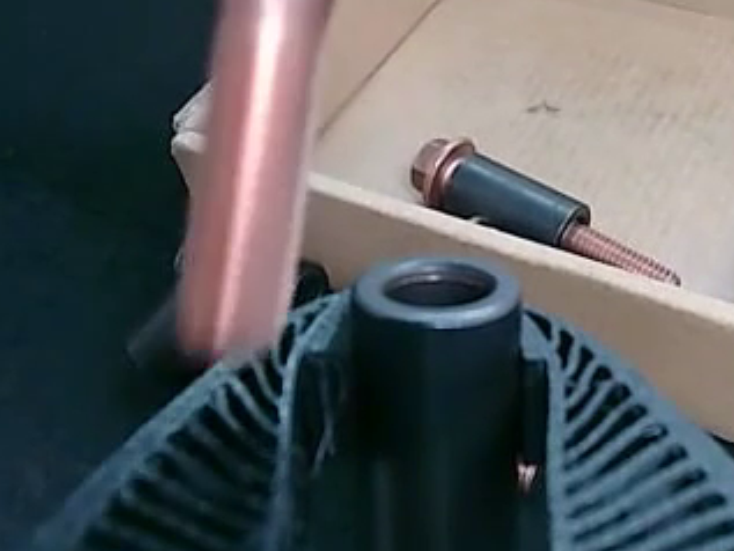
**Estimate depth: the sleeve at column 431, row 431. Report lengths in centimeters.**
Roughly 11.8 centimeters.

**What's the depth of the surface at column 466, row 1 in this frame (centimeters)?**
Around 33.5 centimeters.

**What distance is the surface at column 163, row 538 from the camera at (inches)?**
Somewhere near 3.7 inches.

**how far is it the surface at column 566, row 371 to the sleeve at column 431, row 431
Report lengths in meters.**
roughly 0.016 meters

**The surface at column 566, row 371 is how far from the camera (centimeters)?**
The surface at column 566, row 371 sits about 11.6 centimeters away.

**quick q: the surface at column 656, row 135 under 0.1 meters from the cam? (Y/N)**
N.

